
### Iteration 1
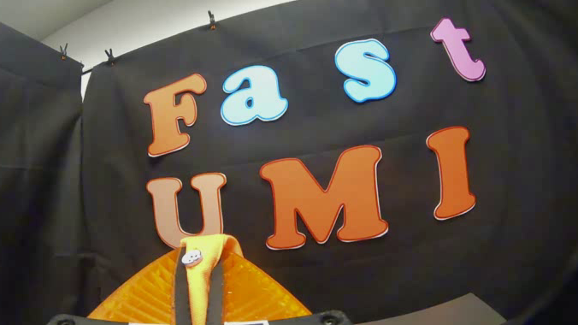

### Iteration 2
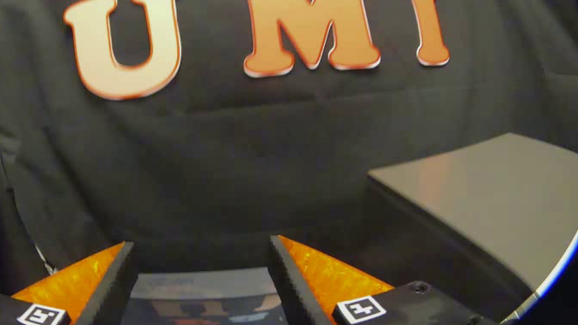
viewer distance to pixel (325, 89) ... 69.5cm
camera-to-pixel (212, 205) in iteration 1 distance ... 94.5cm
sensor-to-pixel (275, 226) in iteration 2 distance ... 77.7cm
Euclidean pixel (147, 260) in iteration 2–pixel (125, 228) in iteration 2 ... 14.7cm
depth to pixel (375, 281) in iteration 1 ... 81.8cm
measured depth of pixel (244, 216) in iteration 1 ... 92.0cm
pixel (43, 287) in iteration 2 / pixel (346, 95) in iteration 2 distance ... 73.6cm
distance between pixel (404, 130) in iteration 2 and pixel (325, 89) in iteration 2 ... 29.0cm
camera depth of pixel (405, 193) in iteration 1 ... 86.0cm
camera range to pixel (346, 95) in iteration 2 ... 71.3cm
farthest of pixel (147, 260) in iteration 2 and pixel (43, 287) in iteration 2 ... pixel (147, 260) in iteration 2
